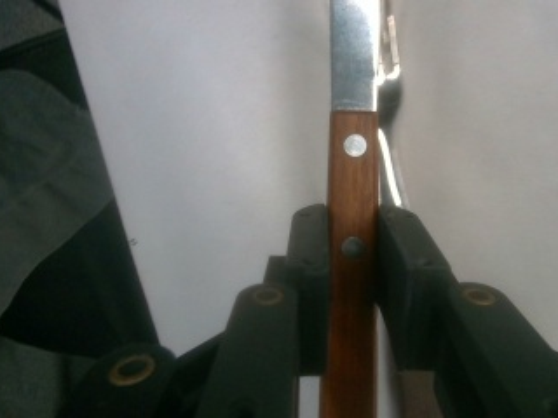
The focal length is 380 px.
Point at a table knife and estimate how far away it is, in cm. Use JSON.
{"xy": [353, 187], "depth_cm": 8.6}
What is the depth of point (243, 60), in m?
0.167
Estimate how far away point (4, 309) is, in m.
0.177
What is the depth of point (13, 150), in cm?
21.2
